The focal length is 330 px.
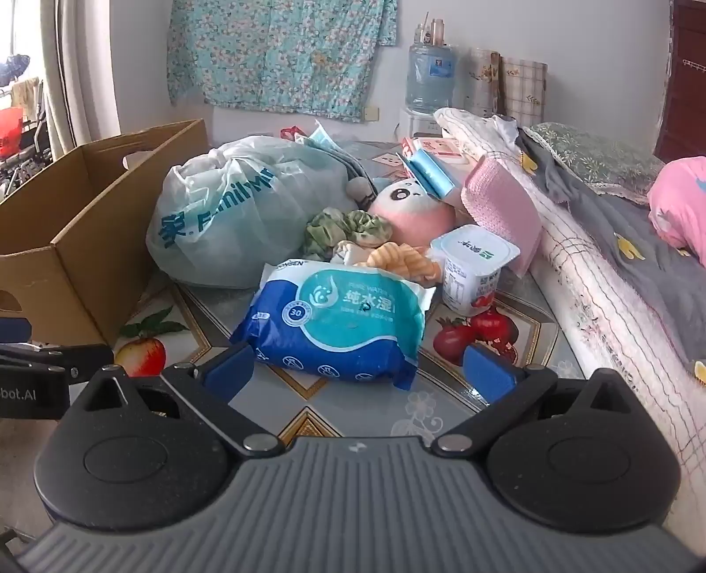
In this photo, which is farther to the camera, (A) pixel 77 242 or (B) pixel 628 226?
(B) pixel 628 226

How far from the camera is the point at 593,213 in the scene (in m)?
0.392

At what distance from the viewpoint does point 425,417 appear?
0.220 metres

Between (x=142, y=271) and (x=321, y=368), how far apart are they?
23.6 cm

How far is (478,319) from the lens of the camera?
0.289 metres

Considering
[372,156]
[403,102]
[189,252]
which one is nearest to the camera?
[189,252]

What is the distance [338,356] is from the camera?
0.212 m

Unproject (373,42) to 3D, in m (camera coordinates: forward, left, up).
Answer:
(1.575, -0.086, 1.323)

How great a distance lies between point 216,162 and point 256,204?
0.303 ft

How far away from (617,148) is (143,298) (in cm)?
97.2

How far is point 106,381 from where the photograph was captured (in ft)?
0.226

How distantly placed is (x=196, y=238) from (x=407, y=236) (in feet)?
0.658

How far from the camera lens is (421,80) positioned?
5.032ft

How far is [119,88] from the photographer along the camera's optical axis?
1.138 metres

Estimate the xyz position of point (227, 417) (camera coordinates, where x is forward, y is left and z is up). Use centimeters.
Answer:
(6.5, 2.9, -3.2)

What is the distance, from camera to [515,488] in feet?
0.137

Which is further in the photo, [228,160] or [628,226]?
[628,226]

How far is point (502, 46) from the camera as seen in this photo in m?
1.478

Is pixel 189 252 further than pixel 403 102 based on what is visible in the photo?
No

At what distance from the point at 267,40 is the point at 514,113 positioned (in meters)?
1.512

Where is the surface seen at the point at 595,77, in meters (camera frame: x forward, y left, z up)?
(1.523, -1.611, 1.328)

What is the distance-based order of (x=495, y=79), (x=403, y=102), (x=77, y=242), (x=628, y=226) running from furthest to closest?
(x=403, y=102)
(x=495, y=79)
(x=628, y=226)
(x=77, y=242)

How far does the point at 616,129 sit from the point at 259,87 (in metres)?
2.515
